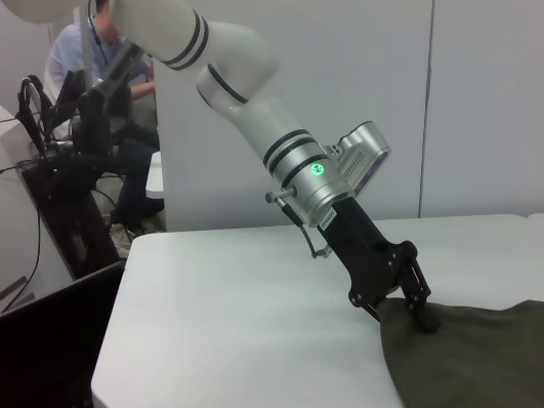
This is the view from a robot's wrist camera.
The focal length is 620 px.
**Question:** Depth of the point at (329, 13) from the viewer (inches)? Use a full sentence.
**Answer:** The depth of the point at (329, 13) is 33.9 inches.

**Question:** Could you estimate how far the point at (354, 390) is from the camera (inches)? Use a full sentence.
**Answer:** The estimated depth of the point at (354, 390) from the camera is 21.1 inches.

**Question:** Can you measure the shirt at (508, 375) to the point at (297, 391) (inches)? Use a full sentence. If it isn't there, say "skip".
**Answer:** In the real scene, the shirt at (508, 375) and the point at (297, 391) are separated by 7.3 inches, point to point.

